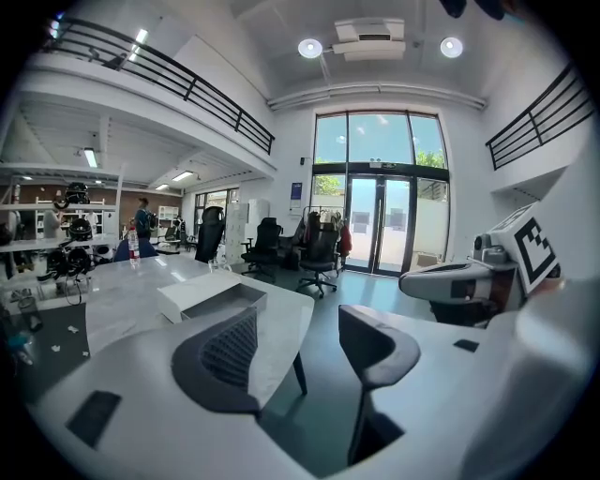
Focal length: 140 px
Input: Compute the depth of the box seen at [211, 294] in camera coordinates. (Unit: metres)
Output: 0.36
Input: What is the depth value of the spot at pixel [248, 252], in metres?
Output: 2.48
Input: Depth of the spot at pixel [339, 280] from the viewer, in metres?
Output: 2.73
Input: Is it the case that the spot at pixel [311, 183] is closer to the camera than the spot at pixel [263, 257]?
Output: no
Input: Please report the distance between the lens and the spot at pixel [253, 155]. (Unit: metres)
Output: 2.90
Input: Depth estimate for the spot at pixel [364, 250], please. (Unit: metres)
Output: 3.29
